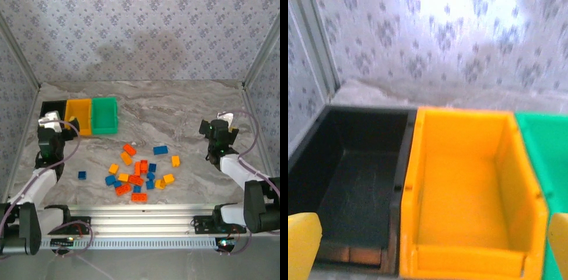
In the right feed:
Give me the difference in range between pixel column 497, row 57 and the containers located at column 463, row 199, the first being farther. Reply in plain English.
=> It's 16.0cm farther away.
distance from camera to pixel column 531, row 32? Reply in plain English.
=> The camera is 40.5cm from pixel column 531, row 32.
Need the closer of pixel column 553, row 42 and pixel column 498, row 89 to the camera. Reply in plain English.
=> Pixel column 553, row 42 sits closer.
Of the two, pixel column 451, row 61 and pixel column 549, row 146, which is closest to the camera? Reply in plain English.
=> Pixel column 549, row 146, it seems.
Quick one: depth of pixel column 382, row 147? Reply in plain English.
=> About 33.3cm from the camera.
